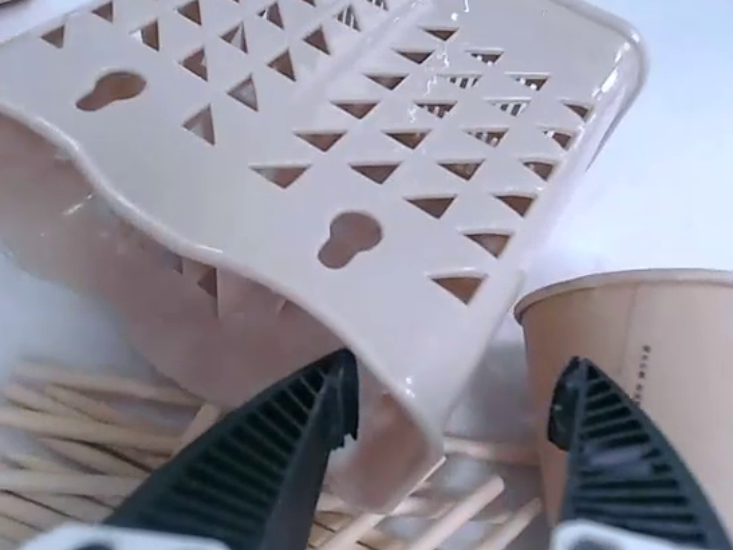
Q1. how far between the basket at pixel <347, 124> and the surface at <657, 213>
[mm] Just the number.
A1. 165

Q2. If you measured straight from the surface at <284, 10> to the surface at <440, 358> with a ruler, what would you get, in mm? Just the number.
A2. 117

Q3. Say how far the surface at <613, 499> is from the surface at <58, 30>. [mm] Just the number.
A3. 165

